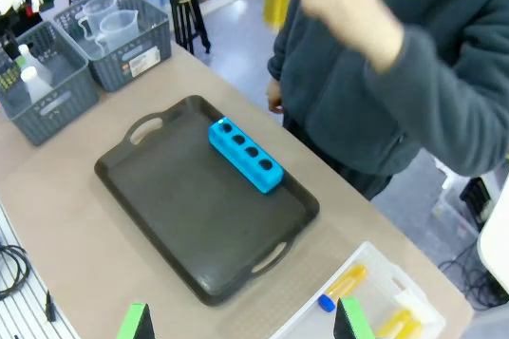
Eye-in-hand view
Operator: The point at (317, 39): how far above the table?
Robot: 210 mm
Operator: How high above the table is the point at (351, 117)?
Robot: 117 mm
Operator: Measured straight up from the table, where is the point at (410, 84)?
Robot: 363 mm
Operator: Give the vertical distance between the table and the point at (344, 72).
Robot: 191 mm
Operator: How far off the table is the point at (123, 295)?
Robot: 0 mm
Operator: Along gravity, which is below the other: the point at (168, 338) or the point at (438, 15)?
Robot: the point at (168, 338)
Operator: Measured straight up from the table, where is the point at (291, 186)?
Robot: 22 mm
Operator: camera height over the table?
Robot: 611 mm
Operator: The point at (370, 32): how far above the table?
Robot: 399 mm
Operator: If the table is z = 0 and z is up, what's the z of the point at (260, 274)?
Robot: 35 mm
